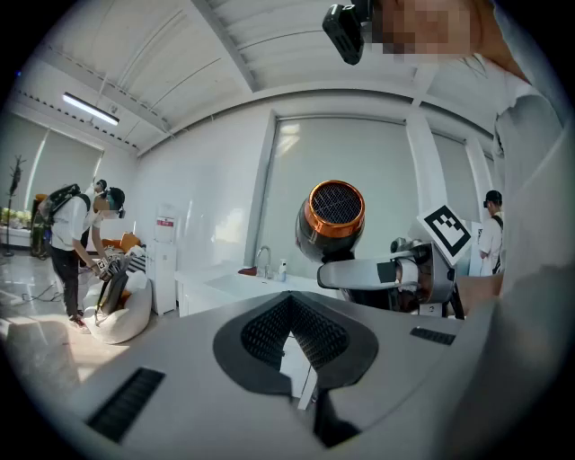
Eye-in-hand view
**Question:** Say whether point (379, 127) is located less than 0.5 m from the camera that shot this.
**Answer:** no

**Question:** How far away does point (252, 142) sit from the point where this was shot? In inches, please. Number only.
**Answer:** 52.7

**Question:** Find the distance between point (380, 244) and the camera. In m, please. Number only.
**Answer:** 1.067

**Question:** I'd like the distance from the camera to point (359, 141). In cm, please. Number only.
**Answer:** 120.3

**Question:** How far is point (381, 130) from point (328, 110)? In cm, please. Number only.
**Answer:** 65.8

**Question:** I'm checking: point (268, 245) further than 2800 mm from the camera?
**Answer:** no

